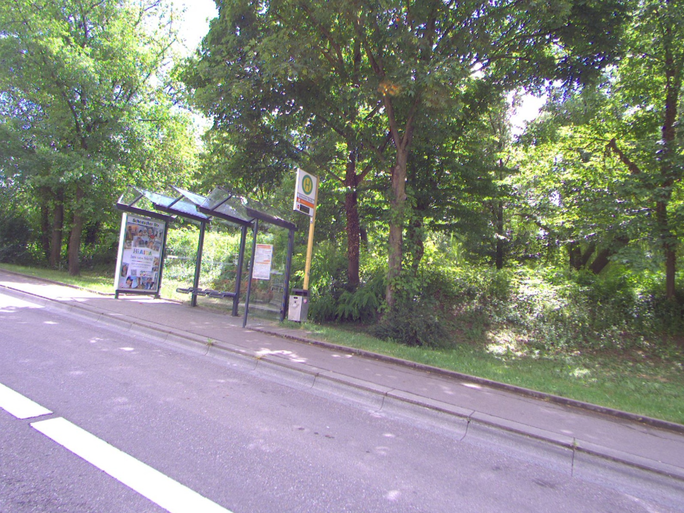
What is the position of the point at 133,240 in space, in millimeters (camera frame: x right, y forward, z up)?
(-5646, 11194, 401)

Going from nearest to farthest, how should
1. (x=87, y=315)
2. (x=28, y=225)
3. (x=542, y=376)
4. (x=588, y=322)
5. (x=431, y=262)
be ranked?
(x=542, y=376), (x=87, y=315), (x=588, y=322), (x=431, y=262), (x=28, y=225)

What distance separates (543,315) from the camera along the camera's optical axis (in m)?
11.9

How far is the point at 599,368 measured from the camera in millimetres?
9157

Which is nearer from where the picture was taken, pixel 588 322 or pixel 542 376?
pixel 542 376

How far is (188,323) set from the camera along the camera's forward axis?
27.2 feet

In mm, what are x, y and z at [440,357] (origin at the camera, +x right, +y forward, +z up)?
(1865, 8022, -1845)

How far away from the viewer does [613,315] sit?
11.5 meters

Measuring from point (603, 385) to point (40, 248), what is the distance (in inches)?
870

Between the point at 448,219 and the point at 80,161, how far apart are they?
38.5 feet

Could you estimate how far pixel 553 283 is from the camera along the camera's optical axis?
14521 millimetres

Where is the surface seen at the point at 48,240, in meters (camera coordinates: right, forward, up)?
(-14.06, 19.66, 0.72)

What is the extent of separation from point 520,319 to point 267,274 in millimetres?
7007

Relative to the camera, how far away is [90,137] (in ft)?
47.5

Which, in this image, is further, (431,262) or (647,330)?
(431,262)

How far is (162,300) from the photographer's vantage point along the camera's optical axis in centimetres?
1196

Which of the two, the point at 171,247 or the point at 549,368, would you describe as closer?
the point at 549,368

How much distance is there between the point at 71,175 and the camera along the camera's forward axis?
12.7 metres

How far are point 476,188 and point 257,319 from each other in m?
6.72

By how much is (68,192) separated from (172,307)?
32.3 feet

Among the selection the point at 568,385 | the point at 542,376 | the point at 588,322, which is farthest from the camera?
the point at 588,322

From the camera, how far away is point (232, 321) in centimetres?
973

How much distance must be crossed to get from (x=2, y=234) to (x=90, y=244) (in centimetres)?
401
